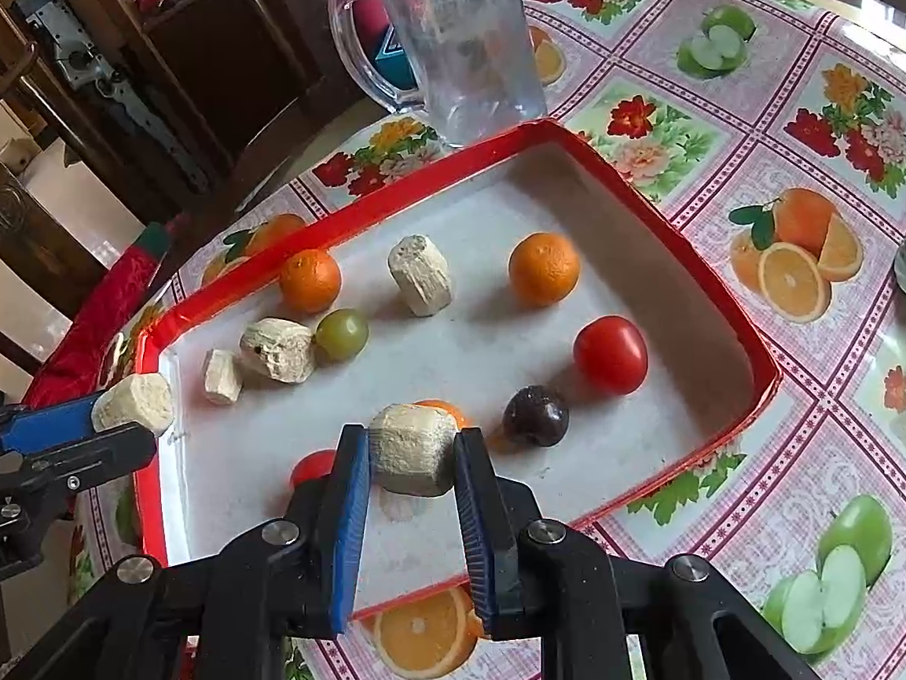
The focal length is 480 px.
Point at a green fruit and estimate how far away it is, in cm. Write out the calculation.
Pixel: (345, 329)
Edges: (323, 351), (363, 316)
Size in pixels = sqrt((363 - 323)^2 + (351 - 316)^2) = 53 px
Real size ≈ 2.7 cm
Depth = focal length * real size / size in pixels = 480 * 2.7 / 53 = 24.5 cm
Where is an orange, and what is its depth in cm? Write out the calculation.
Pixel: (541, 262)
Edges: (544, 233), (544, 305)
Size in pixels = 305 - 233 = 72 px
Real size ≈ 3.4 cm
Depth = focal length * real size / size in pixels = 480 * 3.4 / 72 = 22.7 cm
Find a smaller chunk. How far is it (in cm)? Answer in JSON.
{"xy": [222, 383], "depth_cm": 24.9}
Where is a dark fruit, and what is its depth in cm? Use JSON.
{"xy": [537, 414], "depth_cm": 18.7}
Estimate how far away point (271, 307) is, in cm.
29.2
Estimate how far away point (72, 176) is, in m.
2.599
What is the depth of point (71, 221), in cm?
218.6
